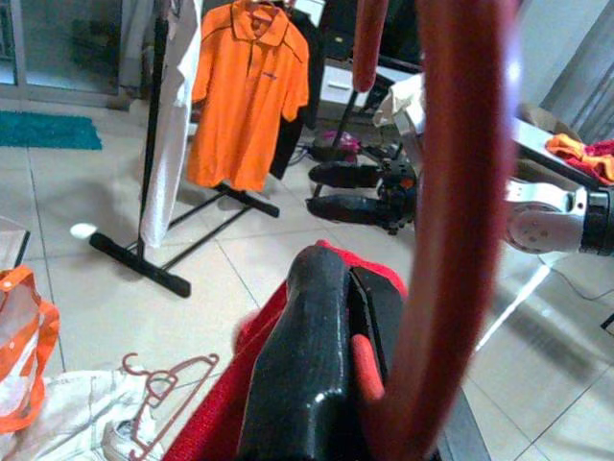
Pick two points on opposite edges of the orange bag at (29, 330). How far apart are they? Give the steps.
Actual span ≈ 27.8 cm
Edge pixels: (29, 270), (29, 424)
Apparent span = 424 − 270 = 154 px
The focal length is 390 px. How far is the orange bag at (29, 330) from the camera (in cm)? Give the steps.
Depth = focal length × actual span / apparent span = 390 × 27.8 / 154 = 70.4 cm
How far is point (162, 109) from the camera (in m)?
0.950
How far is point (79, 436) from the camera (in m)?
0.769
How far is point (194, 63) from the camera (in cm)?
92.3
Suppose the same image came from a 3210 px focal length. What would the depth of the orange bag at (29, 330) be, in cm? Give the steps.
Depth = focal length × actual span / apparent span = 3210 × 27.8 / 154 = 579.5 cm
